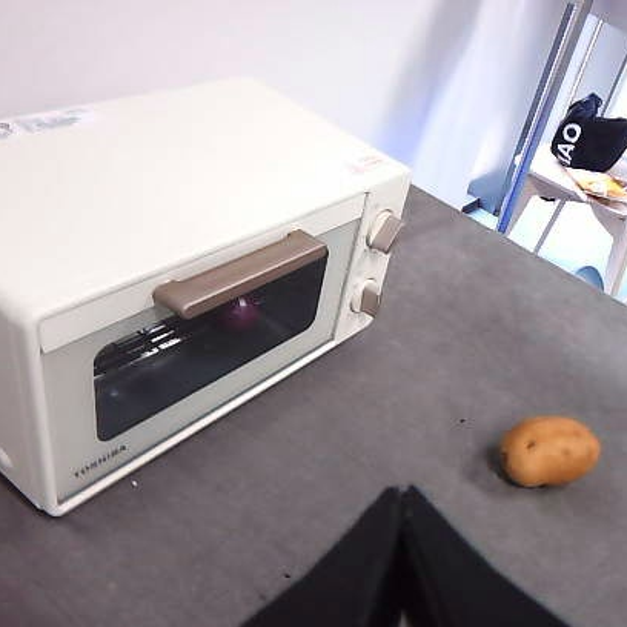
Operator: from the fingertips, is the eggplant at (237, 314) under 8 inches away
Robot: No.
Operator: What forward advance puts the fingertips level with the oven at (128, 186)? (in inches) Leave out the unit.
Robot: 15.4
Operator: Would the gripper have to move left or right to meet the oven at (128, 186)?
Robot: left
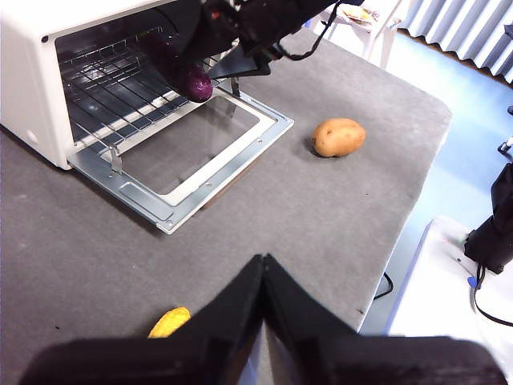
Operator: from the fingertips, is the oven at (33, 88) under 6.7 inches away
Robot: No.
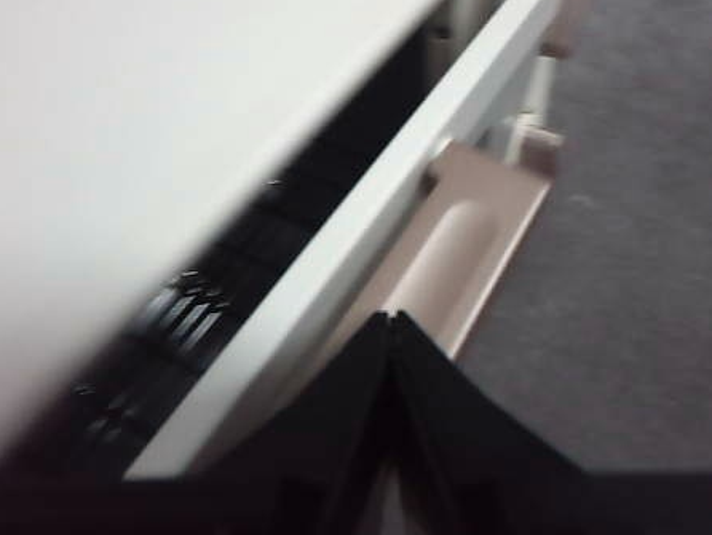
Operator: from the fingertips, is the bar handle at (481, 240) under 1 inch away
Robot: No.
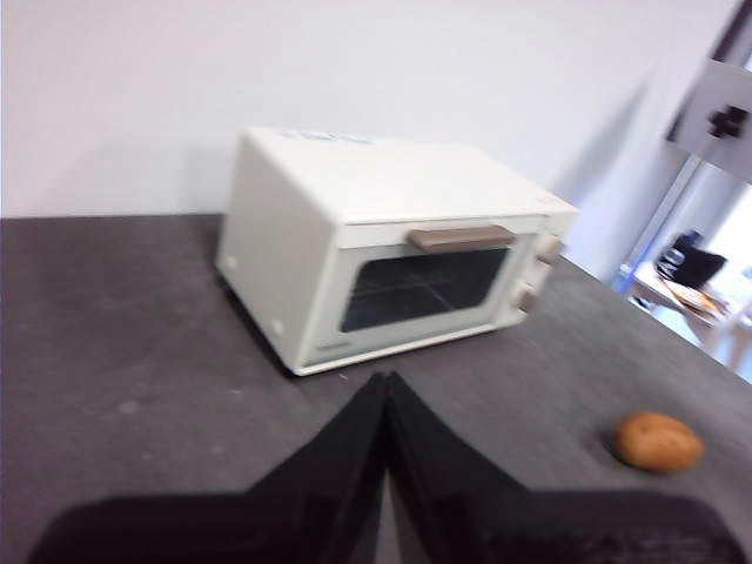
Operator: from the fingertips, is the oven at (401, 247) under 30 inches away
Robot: Yes.
